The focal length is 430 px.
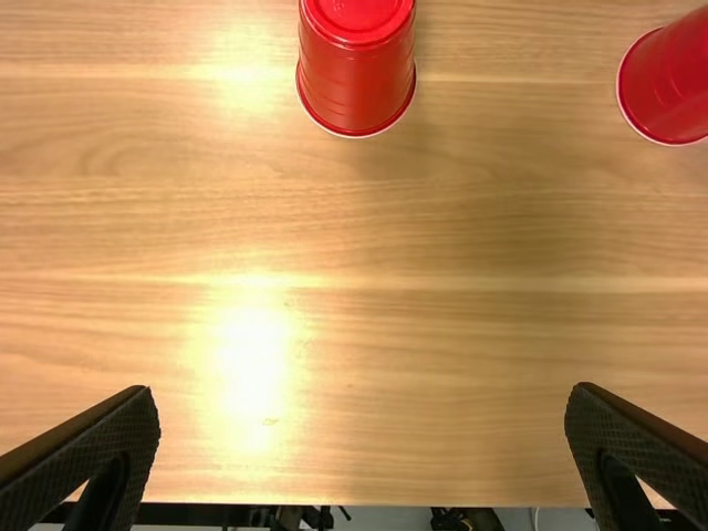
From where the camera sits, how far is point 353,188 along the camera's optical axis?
341mm

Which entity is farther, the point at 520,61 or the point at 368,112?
the point at 520,61

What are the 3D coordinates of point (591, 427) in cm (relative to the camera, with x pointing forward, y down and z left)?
(7.4, 2.8, -4.0)

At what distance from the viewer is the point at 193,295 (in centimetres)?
33.9

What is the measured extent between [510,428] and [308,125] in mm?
289

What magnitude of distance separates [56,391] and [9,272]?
0.100m

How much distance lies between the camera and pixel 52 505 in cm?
5.6

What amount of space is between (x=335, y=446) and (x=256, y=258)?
161 millimetres

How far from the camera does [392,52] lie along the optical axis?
24.7cm

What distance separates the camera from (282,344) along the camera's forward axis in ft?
1.116

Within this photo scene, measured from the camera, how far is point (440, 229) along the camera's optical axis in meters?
0.342

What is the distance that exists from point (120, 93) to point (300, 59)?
0.508 ft

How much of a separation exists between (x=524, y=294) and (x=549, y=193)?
8.4cm

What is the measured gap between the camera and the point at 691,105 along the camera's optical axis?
0.300 meters

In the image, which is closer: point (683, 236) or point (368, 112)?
point (368, 112)

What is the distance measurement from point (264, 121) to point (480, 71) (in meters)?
0.176

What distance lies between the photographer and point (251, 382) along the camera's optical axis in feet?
1.115

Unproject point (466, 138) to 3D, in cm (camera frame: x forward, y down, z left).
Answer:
(34.3, -9.9, -8.6)

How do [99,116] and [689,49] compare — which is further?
[99,116]

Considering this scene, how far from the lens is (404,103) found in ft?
1.091

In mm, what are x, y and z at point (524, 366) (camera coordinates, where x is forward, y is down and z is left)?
(344, 82, -133)
